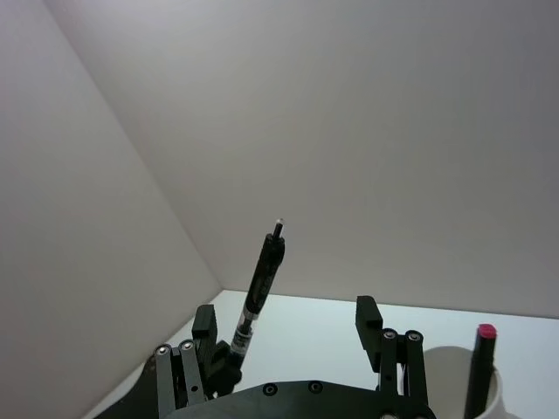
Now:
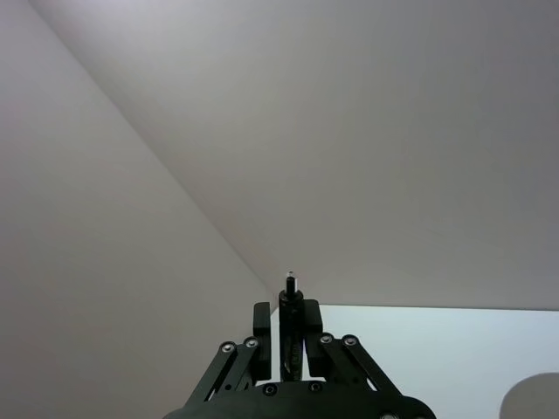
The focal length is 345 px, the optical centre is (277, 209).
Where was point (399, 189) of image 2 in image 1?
[348, 190]
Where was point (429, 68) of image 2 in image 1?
[390, 89]
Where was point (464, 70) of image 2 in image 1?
[417, 97]
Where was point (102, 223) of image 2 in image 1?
[53, 175]
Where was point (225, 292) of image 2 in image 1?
[168, 266]
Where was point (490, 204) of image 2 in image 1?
[419, 215]
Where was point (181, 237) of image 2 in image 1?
[132, 205]
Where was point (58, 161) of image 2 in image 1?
[16, 103]
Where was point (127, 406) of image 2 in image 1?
[48, 363]
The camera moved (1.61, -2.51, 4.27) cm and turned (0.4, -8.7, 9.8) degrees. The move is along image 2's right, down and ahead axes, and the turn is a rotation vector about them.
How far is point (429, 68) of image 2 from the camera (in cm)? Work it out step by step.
Match in image 1: (390, 89)
Lens distortion: small
Corrected for the turn = (390, 89) rotated by (-0.4, 8.7, -9.8) degrees = (427, 62)
Disparity in y = 62 - 68 = -6 px, too small to triangulate
Estimated depth ≈ 36.9 cm
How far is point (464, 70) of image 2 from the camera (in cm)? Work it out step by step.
Match in image 1: (417, 97)
Lens distortion: small
Corrected for the turn = (417, 97) rotated by (-0.4, 8.7, -9.8) degrees = (459, 63)
Disparity in y = 63 - 70 = -7 px, too small to triangulate
Estimated depth ≈ 35.1 cm
